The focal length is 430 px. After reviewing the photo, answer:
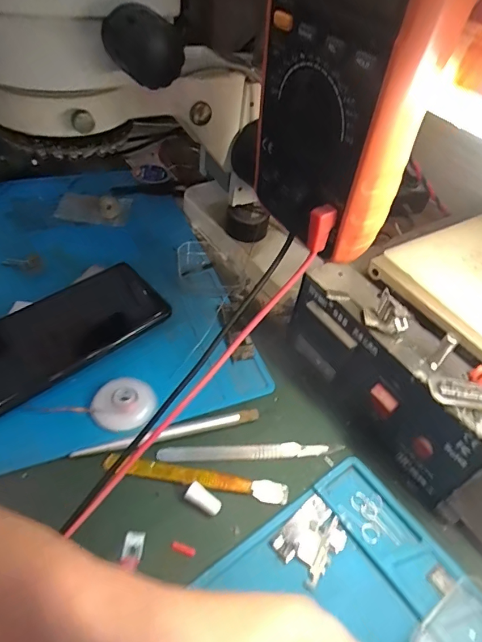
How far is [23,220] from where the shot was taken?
44.4cm

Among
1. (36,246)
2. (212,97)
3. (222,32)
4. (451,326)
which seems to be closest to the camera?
(451,326)

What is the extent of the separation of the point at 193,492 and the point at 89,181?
0.39m

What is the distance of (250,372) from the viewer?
0.35 meters

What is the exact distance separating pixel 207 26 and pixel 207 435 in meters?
0.30

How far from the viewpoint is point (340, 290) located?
30.0cm

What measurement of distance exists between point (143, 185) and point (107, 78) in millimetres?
278

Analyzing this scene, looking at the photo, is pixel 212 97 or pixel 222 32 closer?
pixel 212 97

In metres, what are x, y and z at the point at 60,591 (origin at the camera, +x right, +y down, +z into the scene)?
(-0.066, 0.099, 0.164)

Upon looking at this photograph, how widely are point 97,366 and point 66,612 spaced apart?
0.627 ft

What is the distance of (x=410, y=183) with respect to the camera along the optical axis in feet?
1.54

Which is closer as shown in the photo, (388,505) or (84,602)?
(84,602)

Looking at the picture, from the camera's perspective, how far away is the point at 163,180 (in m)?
0.52

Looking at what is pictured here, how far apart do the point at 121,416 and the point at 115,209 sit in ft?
0.82

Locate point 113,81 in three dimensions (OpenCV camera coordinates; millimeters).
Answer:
(-71, -132, 238)

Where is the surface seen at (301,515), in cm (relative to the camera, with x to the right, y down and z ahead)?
(3.8, 12.3, 27.6)

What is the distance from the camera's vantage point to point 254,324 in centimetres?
24.2

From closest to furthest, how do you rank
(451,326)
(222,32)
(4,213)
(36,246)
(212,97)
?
(451,326) < (212,97) < (222,32) < (36,246) < (4,213)

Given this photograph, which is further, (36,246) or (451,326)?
(36,246)

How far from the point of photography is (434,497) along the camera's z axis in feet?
0.94

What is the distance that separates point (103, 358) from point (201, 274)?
12.9 cm

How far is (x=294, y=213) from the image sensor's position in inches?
9.28

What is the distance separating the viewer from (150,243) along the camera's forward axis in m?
0.43
